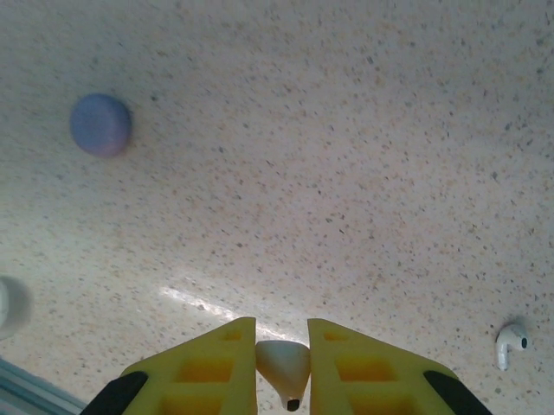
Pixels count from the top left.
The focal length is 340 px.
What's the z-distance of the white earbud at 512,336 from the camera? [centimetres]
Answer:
~21.1 centimetres
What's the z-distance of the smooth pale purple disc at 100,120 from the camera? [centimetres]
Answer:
~26.1 centimetres
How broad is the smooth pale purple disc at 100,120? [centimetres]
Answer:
~4.8 centimetres
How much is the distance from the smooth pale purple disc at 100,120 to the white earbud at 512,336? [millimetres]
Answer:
~326 millimetres
